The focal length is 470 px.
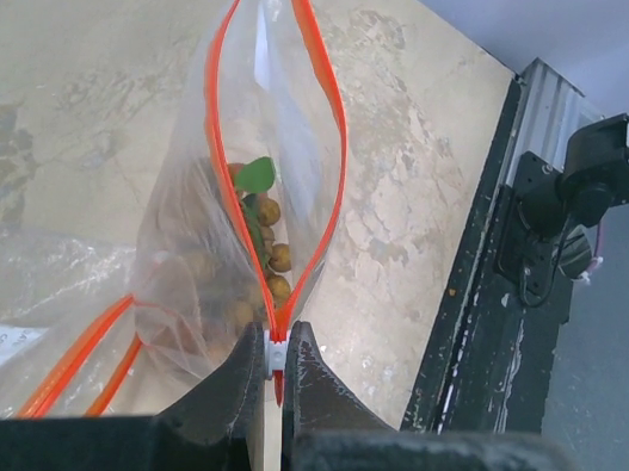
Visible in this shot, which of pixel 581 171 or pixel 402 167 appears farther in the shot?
pixel 402 167

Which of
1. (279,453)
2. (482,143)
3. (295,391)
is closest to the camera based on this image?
(279,453)

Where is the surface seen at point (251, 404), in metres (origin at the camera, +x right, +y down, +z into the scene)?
(-0.011, 0.031, 0.083)

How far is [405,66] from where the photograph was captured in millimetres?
615

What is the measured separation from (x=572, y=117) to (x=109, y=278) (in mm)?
689

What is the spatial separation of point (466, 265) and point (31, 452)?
0.532m

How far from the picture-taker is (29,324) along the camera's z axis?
0.333 metres

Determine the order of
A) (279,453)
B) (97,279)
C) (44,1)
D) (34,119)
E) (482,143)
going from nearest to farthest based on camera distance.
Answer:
(279,453), (97,279), (34,119), (44,1), (482,143)

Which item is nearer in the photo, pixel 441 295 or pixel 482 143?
pixel 441 295

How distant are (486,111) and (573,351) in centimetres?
33.2

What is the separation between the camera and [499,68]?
70.0 cm

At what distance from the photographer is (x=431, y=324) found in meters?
0.475

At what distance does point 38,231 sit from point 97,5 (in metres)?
0.249

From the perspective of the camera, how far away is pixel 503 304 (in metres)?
0.517

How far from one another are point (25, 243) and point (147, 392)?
0.149 meters

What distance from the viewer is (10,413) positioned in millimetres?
308

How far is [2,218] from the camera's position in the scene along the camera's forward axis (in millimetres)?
354

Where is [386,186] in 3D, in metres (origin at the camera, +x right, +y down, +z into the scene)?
(0.080, -0.054, 0.522)

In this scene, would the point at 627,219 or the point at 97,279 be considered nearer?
the point at 97,279

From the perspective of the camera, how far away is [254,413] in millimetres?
81

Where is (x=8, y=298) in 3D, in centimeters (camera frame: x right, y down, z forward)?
(-22.6, 4.7, 33.5)

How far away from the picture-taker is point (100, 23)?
0.458 meters

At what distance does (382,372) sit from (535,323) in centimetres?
20.7
